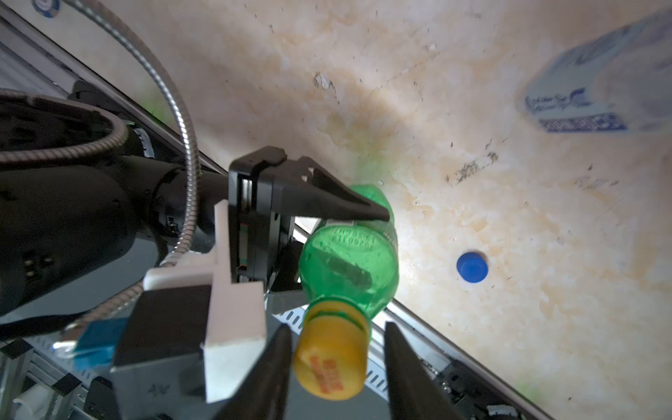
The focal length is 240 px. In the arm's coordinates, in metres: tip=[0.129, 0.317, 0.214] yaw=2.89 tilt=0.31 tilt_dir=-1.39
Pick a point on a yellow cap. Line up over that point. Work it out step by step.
Yellow cap: at (331, 357)
Spot straight below the gripper: (339, 340)
Offset right in the picture ~ -0.001 m
Offset up in the picture ~ 0.002 m
Picture right, in the arm's axes = (cos(yaw), sin(yaw)) = (cos(2.89), sin(2.89)) = (-0.969, 0.249)
Picture up, in the arm's axes = (-sin(yaw), cos(yaw)) = (-0.249, -0.969)
Move = offset right * picture right + offset up * picture up = -0.001 * (-0.969, 0.249) + 0.002 * (-0.249, -0.969) = (0.000, -0.002) m
New position = tip + move = (0.129, 0.317) + (0.000, -0.002) = (0.129, 0.315) m
Length of the move = sqrt(0.000**2 + (-0.002)**2) = 0.002 m
Lined up to begin with (within 0.02 m)? 0.002 < 0.02, so yes
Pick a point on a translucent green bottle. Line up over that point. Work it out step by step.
Translucent green bottle: at (349, 261)
Spot straight below the gripper: (339, 340)
Offset right in the picture ~ 0.000 m
Offset up in the picture ~ 0.016 m
Picture right, in the arm's axes = (cos(yaw), sin(yaw)) = (cos(2.89), sin(2.89)) = (-0.969, 0.249)
Picture up, in the arm's axes = (-sin(yaw), cos(yaw)) = (-0.249, -0.969)
Move = offset right * picture right + offset up * picture up = 0.000 * (-0.969, 0.249) + 0.016 * (-0.249, -0.969) = (-0.004, -0.016) m
New position = tip + move = (0.129, 0.317) + (-0.004, -0.016) = (0.125, 0.301) m
Length of the move = sqrt((-0.004)**2 + (-0.016)**2) = 0.016 m
Lined up to begin with (within 0.02 m)? 0.016 < 0.02, so yes
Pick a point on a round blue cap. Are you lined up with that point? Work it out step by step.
Round blue cap: at (471, 266)
Spot straight below the gripper: (339, 340)
Offset right in the picture ~ 0.132 m
Offset up in the picture ~ -0.049 m, after correcting for the viewing angle (in raw pixels, the point is above the landing spot)
Picture right, in the arm's axes = (cos(yaw), sin(yaw)) = (cos(2.89), sin(2.89)) = (-0.969, 0.249)
Picture up, in the arm's axes = (-sin(yaw), cos(yaw)) = (-0.249, -0.969)
Move = offset right * picture right + offset up * picture up = 0.132 * (-0.969, 0.249) + (-0.049) * (-0.249, -0.969) = (-0.116, 0.080) m
New position = tip + move = (0.129, 0.317) + (-0.116, 0.080) = (0.013, 0.397) m
Length of the move = sqrt((-0.116)**2 + 0.080**2) = 0.141 m
Lined up (within 0.02 m)? 0.141 >= 0.02, so no
